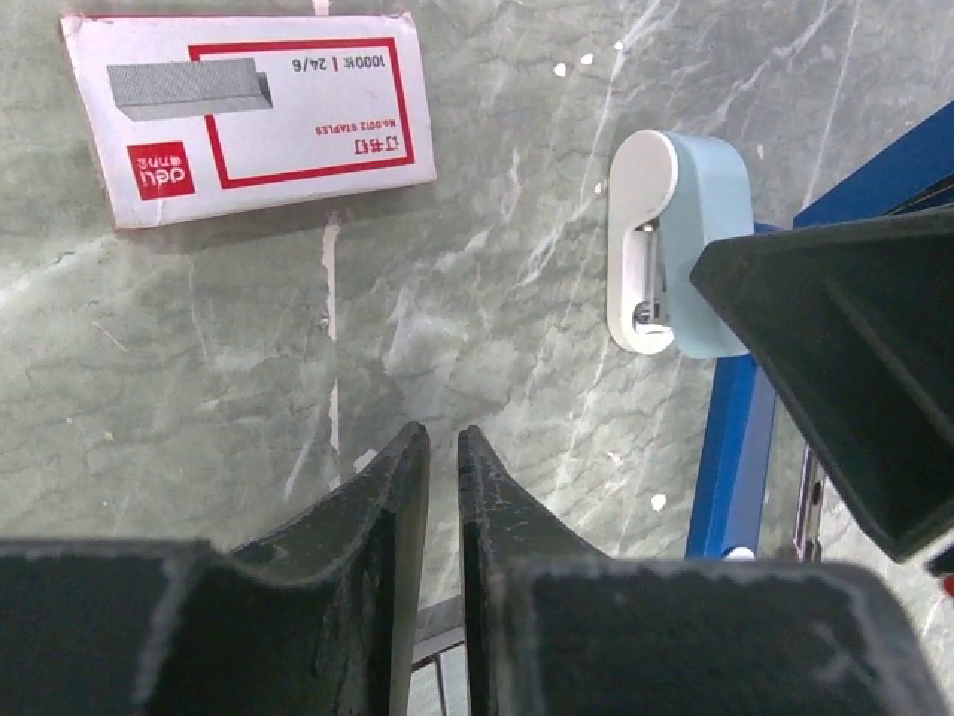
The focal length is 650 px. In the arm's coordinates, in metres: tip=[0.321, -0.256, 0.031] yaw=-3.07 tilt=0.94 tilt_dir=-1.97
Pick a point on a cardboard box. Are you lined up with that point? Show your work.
Cardboard box: pixel (257, 112)
Going straight down, the gripper lands at: (395, 420)
Error right in the image: about -0.039 m
Error up in the image: about 0.068 m
Image right, in the arm's axes = (cos(yaw), sin(yaw)) = (cos(-3.07), sin(-3.07)) = (-0.997, -0.072)
Image up, in the arm's axes = (-sin(yaw), cos(yaw)) = (0.072, -0.997)
Move = error right * image right + error up * image up = -0.039 * (-0.997, -0.072) + 0.068 * (0.072, -0.997) = (0.044, -0.065) m
New position = tip + move = (0.321, -0.256) + (0.044, -0.065) = (0.365, -0.321) m
Distance to move = sqrt(0.044^2 + (-0.065)^2) = 0.078 m
Lined up (within 0.02 m)? 0.078 >= 0.02, so no
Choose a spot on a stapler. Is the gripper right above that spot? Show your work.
Stapler: pixel (677, 175)
Going straight down, the gripper lands at: (395, 420)
Error right in the image: about 0.071 m
Error up in the image: about 0.066 m
Image right, in the arm's axes = (cos(yaw), sin(yaw)) = (cos(-3.07), sin(-3.07)) = (-0.997, -0.072)
Image up, in the arm's axes = (-sin(yaw), cos(yaw)) = (0.072, -0.997)
Move = error right * image right + error up * image up = 0.071 * (-0.997, -0.072) + 0.066 * (0.072, -0.997) = (-0.066, -0.071) m
New position = tip + move = (0.321, -0.256) + (-0.066, -0.071) = (0.255, -0.327) m
Distance to move = sqrt((-0.066)^2 + (-0.071)^2) = 0.097 m
Lined up (within 0.02 m)? 0.097 >= 0.02, so no
